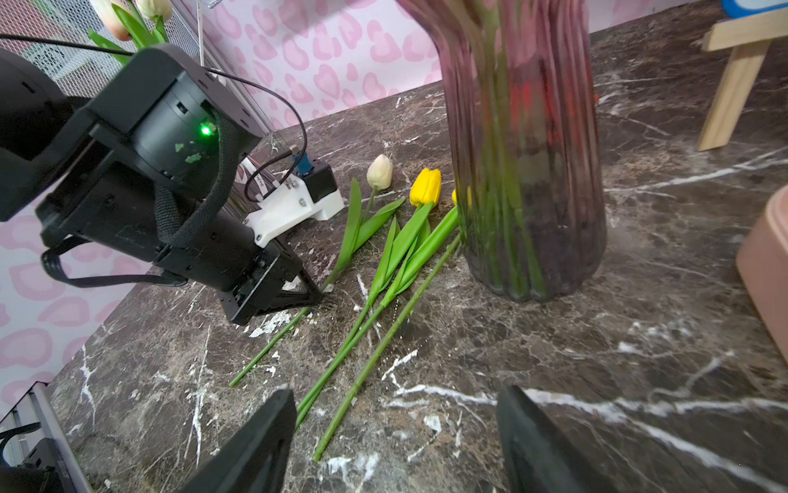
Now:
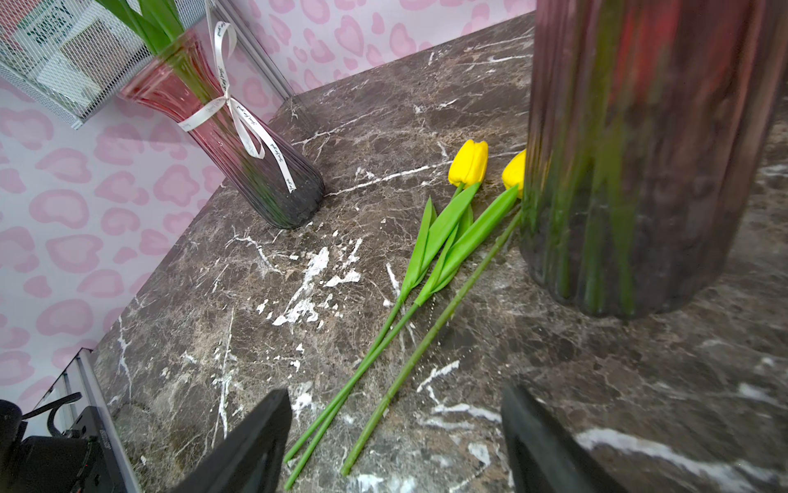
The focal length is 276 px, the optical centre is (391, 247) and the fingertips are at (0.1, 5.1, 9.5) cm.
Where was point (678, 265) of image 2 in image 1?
[570, 259]
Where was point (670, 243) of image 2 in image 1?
[563, 243]
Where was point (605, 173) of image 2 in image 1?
[509, 195]
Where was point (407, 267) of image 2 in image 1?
[374, 275]
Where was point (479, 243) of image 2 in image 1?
[434, 252]
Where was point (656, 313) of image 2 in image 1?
[563, 296]
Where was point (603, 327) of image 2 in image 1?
[528, 311]
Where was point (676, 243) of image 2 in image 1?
[567, 243]
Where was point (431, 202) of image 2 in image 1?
[396, 220]
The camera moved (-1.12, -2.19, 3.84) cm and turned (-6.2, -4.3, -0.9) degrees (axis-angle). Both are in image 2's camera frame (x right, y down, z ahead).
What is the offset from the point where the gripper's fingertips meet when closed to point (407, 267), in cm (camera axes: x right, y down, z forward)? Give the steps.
Same point in image 1: (374, 275)
Lens distortion: small
Without the rotation = (374, 275) rotated by (6.2, 4.3, 0.9) degrees = (395, 245)
Shift in y = 245 - 267 = -22 px
Pixels from centre = 245 - 247 = -2 px
Depth = (focal length × move down - pixels from centre × move ahead) / shift = (276 × (-2.19) - (-2) × 3.84) / (-22) = (-604.44 - (-7.68)) / (-22) = -596.76 / (-22) = 27.1 cm
Right of the camera ≈ 1.6 cm
Down from the camera ≈ 1.8 cm
Offset = (right, down, depth) - fingertips = (1.6, 1.8, 27.1) - (0.1, 5.1, 9.5) = (1.5, -3.3, 17.6) cm
If I closed now, would that point be between the fingertips? no
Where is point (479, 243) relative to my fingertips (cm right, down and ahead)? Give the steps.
Same point in image 1: (434, 252)
Lens distortion: small
Without the rotation = (434, 252) rotated by (6.2, 4.3, 0.9) degrees = (456, 223)
Shift in x = 456 - 479 = -23 px
Pixels from centre = 456 - 391 = 65 px
Depth = (focal length × move right - pixels from centre × move ahead) / shift = (276 × (-1.12) - 65 × 3.84) / (-23) = (-309.12 - 249.6) / (-23) = -558.72 / (-23) = 24.3 cm
Right of the camera = (x - centre x) × depth / focal length = (479 - 391) × 24.3 / 276 = 7.7 cm
Down from the camera = (y - centre y) × depth / focal length = (243 - 247) × 24.3 / 276 = -0.4 cm
Offset = (right, down, depth) - fingertips = (7.7, -0.4, 24.3) - (0.1, 5.1, 9.5) = (7.6, -5.5, 14.8) cm
If I closed now, would that point be between the fingertips? no
